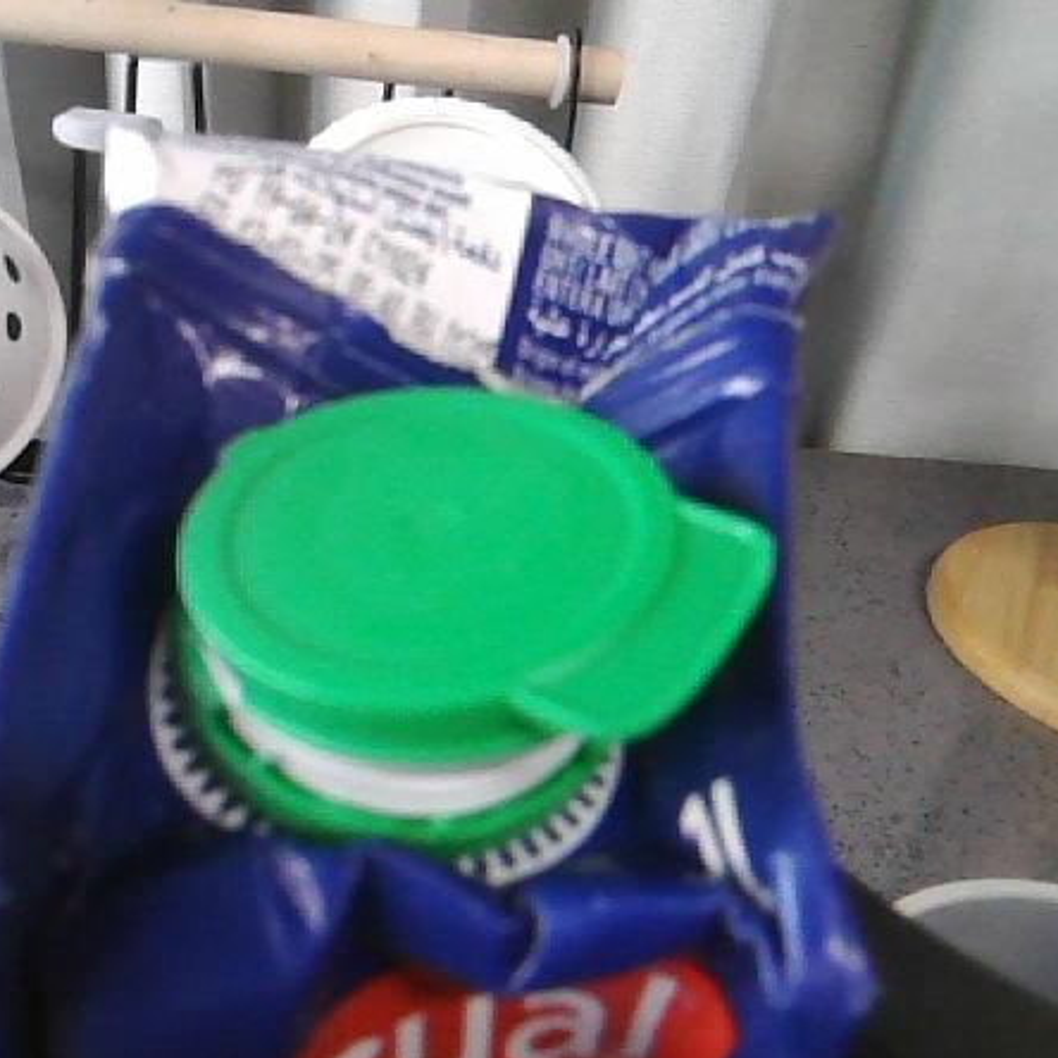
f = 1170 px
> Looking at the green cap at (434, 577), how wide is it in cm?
Approximately 3.3 cm.
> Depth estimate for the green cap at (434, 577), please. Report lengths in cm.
Approximately 6.6 cm.
